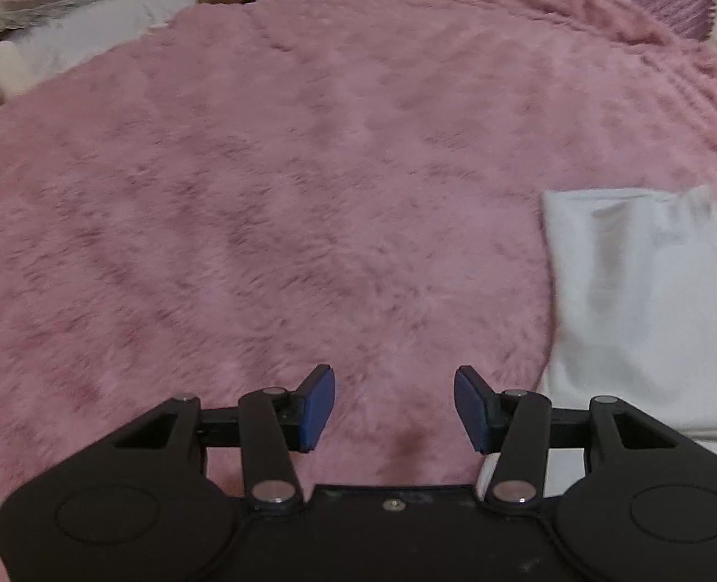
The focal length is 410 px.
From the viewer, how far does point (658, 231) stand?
0.941 feet

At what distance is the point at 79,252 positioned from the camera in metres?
0.269

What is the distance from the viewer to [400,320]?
22.9cm

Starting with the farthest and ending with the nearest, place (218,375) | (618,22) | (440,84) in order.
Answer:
(618,22) > (440,84) > (218,375)

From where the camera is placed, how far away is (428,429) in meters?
0.189

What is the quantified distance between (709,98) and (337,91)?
0.917 metres

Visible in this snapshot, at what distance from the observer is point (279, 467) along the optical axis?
71mm

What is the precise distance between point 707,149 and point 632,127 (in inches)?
5.69

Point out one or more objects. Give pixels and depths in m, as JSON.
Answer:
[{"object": "fluffy pink blanket", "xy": [275, 202], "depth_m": 0.296}]

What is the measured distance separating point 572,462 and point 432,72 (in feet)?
1.721

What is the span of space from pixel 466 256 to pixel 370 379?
11.0 centimetres

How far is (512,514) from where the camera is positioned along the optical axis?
56 mm

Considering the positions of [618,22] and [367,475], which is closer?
[367,475]

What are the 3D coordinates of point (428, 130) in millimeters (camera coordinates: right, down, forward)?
(69, -161, 390)

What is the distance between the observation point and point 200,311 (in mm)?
235

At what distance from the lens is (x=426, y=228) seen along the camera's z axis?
0.923 feet

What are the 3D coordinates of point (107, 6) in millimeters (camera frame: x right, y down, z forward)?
(-782, -825, 841)

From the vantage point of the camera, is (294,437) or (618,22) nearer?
(294,437)
